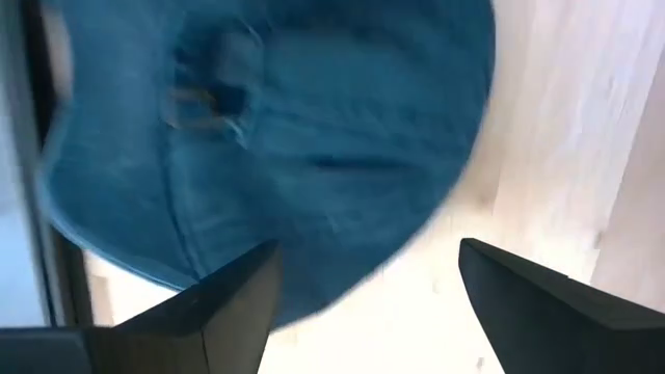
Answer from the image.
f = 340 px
The vector from point (x=477, y=161) to the hat located at (x=301, y=135) has a length of 86 mm.
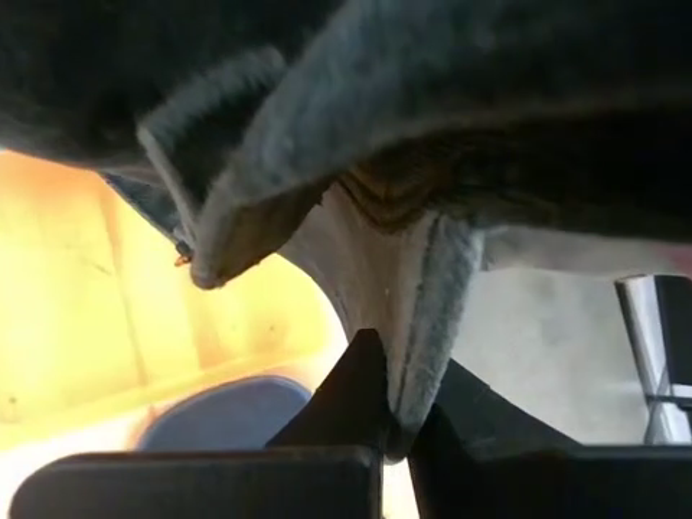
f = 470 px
The vector from point (x=123, y=212) to point (x=146, y=358) has a length of 124 mm.
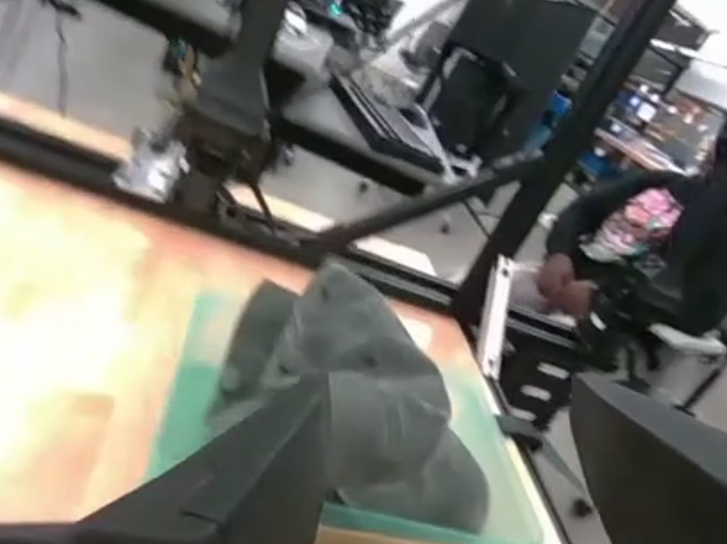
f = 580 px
The vector from point (x=125, y=462) to point (x=429, y=337) has a length of 404 mm.
